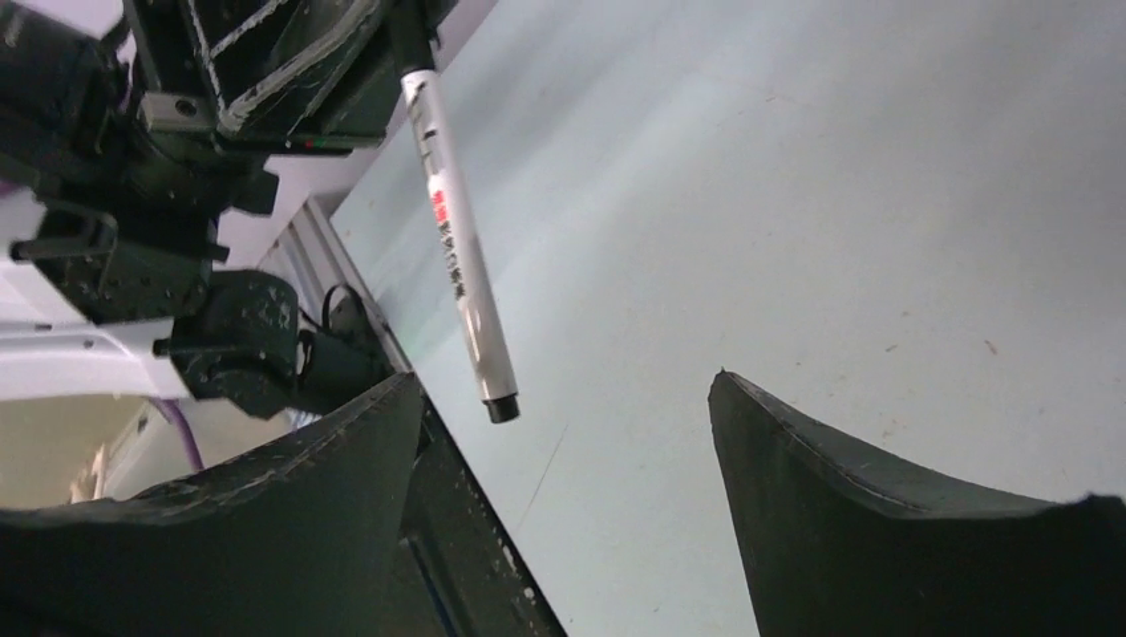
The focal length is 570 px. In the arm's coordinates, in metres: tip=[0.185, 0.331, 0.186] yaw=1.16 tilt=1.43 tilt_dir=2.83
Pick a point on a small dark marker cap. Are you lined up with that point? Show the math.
Small dark marker cap: pixel (502, 408)
Where the gripper would land if it went straight down: (769, 499)
Offset right in the picture ≈ -0.020 m
Offset up in the picture ≈ -0.002 m
Picture right, in the arm's axes = (cos(yaw), sin(yaw)) = (cos(1.16), sin(1.16)) = (0.399, 0.917)
Picture up, in the arm's axes = (-sin(yaw), cos(yaw)) = (-0.917, 0.399)
Move = offset right × picture right + offset up × picture up = -0.020 × (0.399, 0.917) + (-0.002) × (-0.917, 0.399) = (-0.006, -0.019) m
Target = tip + move = (0.185, 0.331) + (-0.006, -0.019) = (0.179, 0.312) m
Distance to move = √((-0.006)² + (-0.019)²) = 0.01992 m
Lined up (within 0.02 m)? 0.01992 < 0.02, so yes
